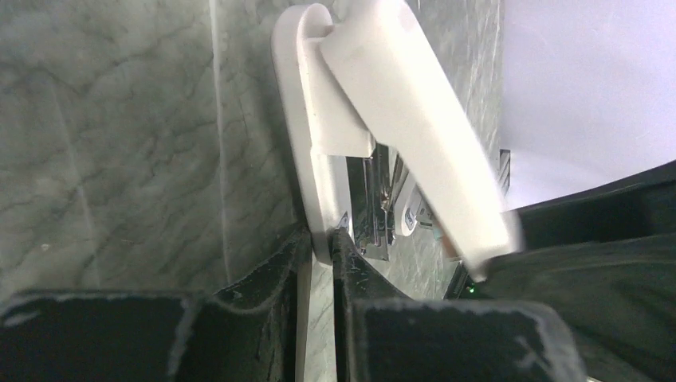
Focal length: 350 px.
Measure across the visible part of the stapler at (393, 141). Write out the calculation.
Physical size ~ 5.8 cm
Edges: (295, 162), (471, 125)
Size in the image = sqrt((471 - 295)**2 + (162 - 125)**2) = 180 px
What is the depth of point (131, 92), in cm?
8.8
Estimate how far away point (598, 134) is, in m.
0.48
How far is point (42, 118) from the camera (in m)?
0.07
